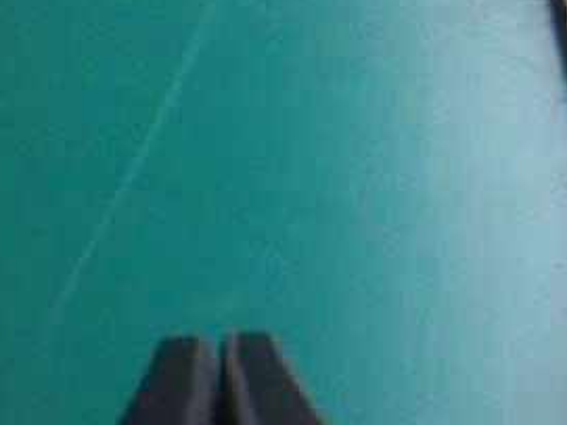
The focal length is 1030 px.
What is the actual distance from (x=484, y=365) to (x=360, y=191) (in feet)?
0.207

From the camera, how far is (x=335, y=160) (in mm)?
314

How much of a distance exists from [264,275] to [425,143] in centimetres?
6.5

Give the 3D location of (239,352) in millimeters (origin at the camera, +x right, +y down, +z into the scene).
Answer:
(-5, 15, 112)

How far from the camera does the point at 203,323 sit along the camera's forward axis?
0.286 metres

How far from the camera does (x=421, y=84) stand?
0.326 m

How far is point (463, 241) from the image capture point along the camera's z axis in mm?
293

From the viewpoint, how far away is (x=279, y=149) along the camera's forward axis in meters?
0.317

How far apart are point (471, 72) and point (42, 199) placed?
139 mm

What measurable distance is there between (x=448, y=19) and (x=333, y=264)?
10.0 cm

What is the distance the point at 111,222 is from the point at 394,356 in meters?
0.093

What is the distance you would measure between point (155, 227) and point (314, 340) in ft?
0.199

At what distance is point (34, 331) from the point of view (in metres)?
0.290

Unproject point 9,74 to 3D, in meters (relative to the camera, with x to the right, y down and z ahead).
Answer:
(-0.094, -0.047, 0.348)

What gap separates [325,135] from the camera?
12.56 inches

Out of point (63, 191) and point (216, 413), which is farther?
point (63, 191)

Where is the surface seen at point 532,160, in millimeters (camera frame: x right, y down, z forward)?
(72, -16, 307)

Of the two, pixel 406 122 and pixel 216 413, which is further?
pixel 406 122

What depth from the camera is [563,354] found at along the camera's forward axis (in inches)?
10.68

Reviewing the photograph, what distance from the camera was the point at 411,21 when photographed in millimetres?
342
